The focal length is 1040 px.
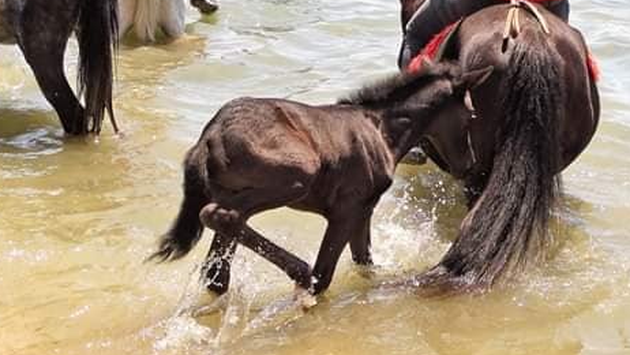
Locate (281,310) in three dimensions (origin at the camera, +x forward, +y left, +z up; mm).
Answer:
(4338, 140, -555)

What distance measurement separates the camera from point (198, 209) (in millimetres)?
4145

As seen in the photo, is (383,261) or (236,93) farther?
(236,93)

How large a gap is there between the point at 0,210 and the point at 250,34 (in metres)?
4.59

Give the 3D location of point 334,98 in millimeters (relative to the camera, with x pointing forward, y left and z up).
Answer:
(7424, -141, 559)

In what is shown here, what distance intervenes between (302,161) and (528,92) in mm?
1187

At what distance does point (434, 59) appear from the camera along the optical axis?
4836 millimetres

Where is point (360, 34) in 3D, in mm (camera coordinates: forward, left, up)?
(9537, -418, 1305)

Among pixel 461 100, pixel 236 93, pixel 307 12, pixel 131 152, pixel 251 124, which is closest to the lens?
pixel 251 124

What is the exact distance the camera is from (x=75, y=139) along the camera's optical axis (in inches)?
256

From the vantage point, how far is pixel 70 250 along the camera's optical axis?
15.9ft

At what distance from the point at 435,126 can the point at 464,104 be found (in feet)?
0.52

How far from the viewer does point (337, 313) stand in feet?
14.1

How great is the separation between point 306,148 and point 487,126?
43.1 inches

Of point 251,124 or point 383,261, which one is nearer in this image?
point 251,124

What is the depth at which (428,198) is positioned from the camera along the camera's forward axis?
19.6 ft

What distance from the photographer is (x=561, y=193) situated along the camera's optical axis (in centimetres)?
522

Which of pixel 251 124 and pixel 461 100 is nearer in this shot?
pixel 251 124

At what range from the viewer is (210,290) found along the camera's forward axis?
14.5ft

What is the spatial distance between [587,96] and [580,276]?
2.76ft

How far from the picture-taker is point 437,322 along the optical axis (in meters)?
4.23

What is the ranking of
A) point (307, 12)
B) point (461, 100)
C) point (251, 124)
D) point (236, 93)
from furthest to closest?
point (307, 12), point (236, 93), point (461, 100), point (251, 124)

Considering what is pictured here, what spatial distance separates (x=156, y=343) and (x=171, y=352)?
0.10m
